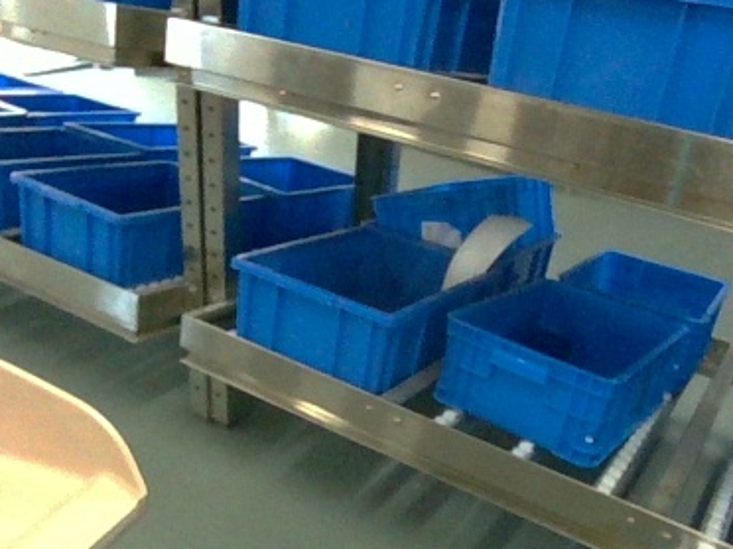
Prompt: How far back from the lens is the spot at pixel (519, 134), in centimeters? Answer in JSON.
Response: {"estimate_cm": 107.4}

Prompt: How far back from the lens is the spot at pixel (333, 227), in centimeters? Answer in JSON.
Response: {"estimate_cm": 225.7}

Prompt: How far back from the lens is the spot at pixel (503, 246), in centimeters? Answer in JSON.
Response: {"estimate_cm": 169.1}

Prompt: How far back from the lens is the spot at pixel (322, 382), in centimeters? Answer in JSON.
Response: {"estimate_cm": 141.3}

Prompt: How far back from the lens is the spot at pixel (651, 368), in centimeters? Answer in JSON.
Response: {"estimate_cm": 136.1}

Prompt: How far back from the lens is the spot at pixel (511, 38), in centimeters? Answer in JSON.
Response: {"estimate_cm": 106.3}

